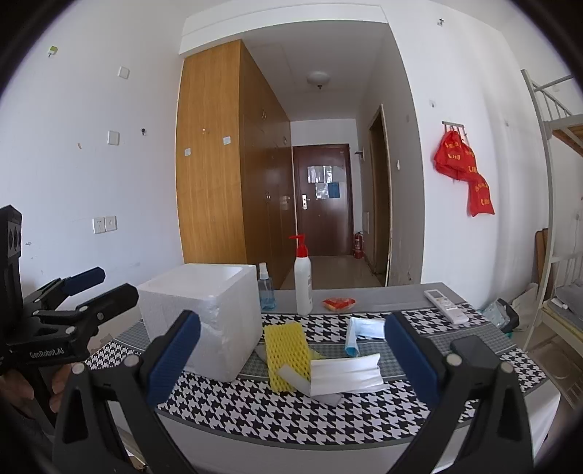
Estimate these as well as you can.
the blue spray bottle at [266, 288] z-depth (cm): 57.9
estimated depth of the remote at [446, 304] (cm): 46.1
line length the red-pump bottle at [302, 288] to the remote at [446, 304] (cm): 38.1
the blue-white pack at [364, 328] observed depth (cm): 41.7
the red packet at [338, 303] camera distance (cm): 55.3
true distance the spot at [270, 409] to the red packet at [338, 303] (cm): 34.1
